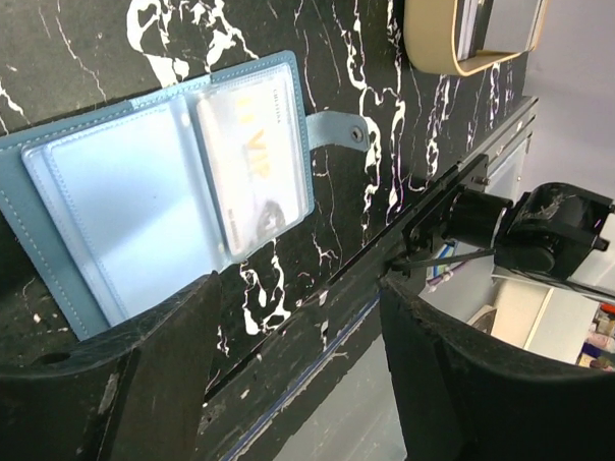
Query: Which one is closer to the lens, the spot at (x=594, y=118) or the spot at (x=153, y=79), in this image?
Result: The spot at (x=153, y=79).
Query: Between the spot at (x=235, y=111) and the spot at (x=355, y=160), what's closest to the camera?
Result: The spot at (x=235, y=111).
Query: For the spot at (x=14, y=27) and the spot at (x=336, y=236), which is farther from the camera?
Result: The spot at (x=336, y=236).
Query: How far does the spot at (x=44, y=6) lie from the point of view of this shot? Answer in inches.
Result: 5.3 in.
Query: how far the spot at (x=153, y=79) from the spot at (x=235, y=111)
Answer in inches.
Result: 1.6 in.
Query: What distance is there between the spot at (x=336, y=236) and the spot at (x=594, y=118)? Answer in inches.
Result: 19.7 in.
